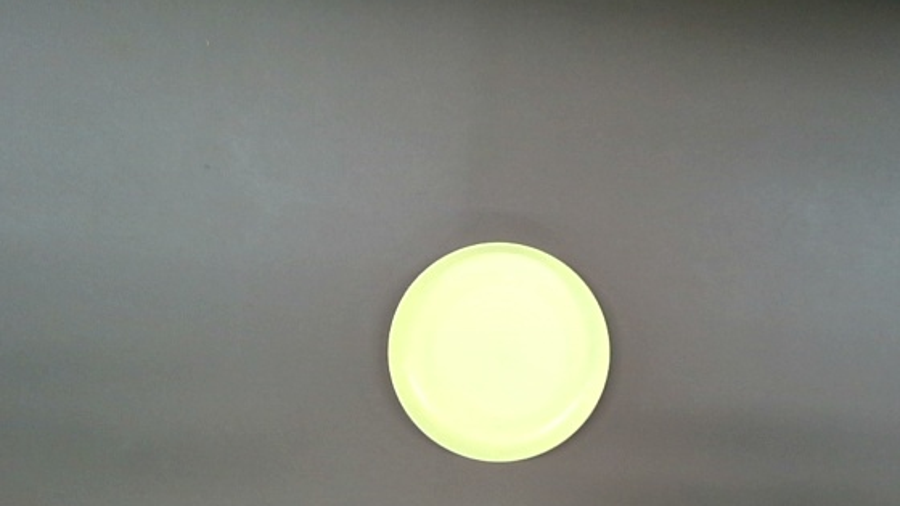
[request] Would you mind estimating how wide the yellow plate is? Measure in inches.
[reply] 7.3 inches
